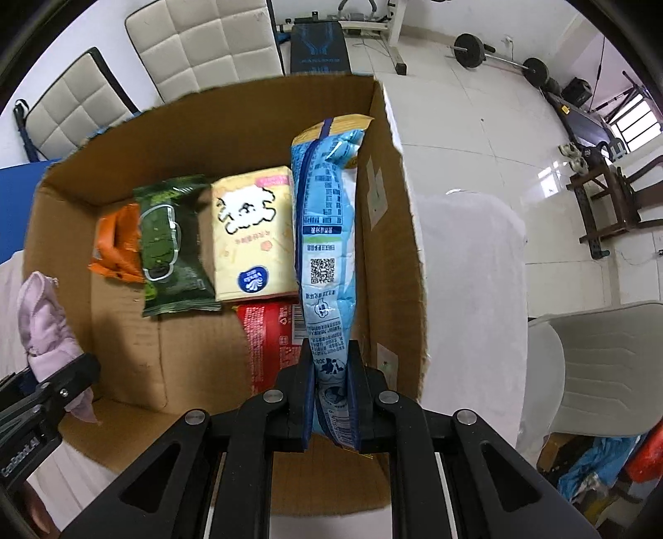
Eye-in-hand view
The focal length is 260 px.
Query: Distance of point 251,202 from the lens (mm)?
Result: The distance from the camera to point 251,202 is 166 mm.
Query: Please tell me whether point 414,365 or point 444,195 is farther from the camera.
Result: Between point 414,365 and point 444,195, the object deeper in the scene is point 444,195.
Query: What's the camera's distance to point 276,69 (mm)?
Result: The distance from the camera to point 276,69 is 557 mm.
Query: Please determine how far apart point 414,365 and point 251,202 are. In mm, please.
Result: The actual distance between point 414,365 and point 251,202 is close to 143 mm.
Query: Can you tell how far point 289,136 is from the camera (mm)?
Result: Point 289,136 appears at a camera distance of 176 mm.
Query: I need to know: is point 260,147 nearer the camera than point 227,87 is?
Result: No
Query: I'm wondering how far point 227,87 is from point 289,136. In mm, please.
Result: The straight-line distance between point 289,136 and point 227,87 is 68 mm.
